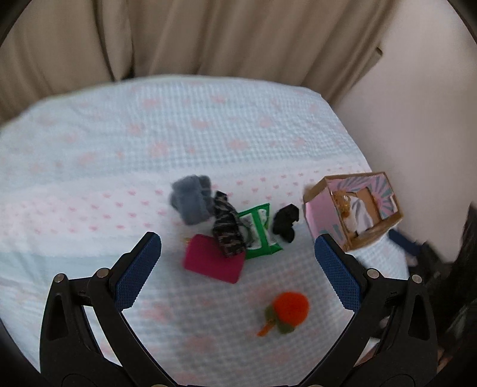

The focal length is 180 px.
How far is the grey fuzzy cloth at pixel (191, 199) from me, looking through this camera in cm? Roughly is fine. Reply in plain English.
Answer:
I'd say 31 centimetres.
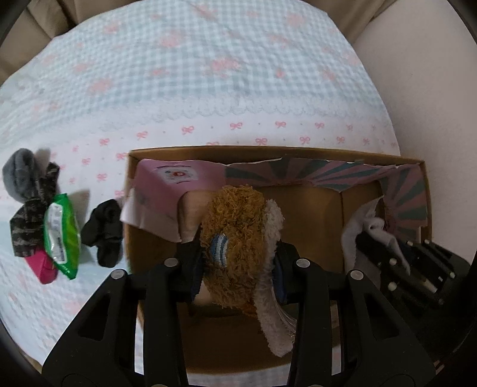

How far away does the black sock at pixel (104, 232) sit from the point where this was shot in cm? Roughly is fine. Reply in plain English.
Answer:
I'd say 16 centimetres.
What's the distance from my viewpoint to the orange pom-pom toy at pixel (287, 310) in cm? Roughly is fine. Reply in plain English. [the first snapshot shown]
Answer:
I'd say 28 centimetres.
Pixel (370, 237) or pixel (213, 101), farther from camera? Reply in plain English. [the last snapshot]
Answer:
It's pixel (213, 101).
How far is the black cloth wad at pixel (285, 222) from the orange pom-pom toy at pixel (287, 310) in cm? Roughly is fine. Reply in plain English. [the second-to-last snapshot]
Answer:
Around 19 centimetres, point to point.
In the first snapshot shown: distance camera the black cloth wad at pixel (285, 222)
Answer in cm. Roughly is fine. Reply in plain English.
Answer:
Looks like 39 centimetres.
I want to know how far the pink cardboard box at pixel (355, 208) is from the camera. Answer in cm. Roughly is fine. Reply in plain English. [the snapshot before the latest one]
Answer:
46 centimetres from the camera.
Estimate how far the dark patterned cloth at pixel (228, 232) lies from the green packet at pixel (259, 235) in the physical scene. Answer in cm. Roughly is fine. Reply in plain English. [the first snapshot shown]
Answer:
I get 7 centimetres.
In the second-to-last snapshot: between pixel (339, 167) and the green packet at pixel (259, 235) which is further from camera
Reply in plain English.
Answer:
Pixel (339, 167), I'd say.
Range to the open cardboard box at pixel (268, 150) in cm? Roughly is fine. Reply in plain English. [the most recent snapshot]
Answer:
Roughly 13 centimetres from the viewpoint.
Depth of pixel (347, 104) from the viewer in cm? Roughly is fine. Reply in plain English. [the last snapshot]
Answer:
Around 24 centimetres.
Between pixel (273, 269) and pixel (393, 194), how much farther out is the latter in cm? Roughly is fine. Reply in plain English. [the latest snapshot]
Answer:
Pixel (393, 194) is 11 centimetres farther back.
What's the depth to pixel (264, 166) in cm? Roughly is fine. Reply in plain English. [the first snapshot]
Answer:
Its depth is about 47 centimetres.
